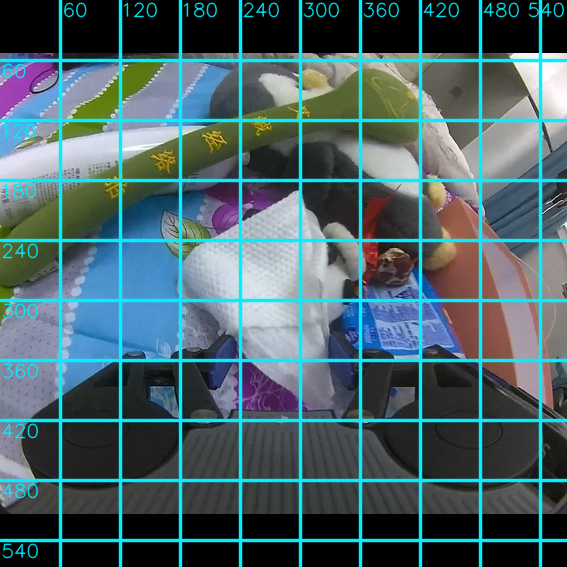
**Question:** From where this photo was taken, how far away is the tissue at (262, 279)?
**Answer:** Approx. 0.163 m

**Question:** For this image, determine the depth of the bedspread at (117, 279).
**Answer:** Approx. 0.161 m

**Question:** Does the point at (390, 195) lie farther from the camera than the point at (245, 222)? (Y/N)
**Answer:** Y

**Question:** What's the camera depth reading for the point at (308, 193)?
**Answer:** Approx. 0.244 m

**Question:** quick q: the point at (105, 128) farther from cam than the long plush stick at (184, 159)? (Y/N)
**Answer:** Y

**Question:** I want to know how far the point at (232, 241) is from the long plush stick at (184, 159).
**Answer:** Approx. 0.065 m

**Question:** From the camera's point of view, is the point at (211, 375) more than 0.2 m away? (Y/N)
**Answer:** N

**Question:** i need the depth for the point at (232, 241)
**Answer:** Approx. 0.169 m

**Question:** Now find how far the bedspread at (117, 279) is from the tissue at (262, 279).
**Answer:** Approx. 0.104 m

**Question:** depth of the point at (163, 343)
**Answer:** Approx. 0.161 m

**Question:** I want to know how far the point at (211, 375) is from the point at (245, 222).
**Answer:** Approx. 0.108 m

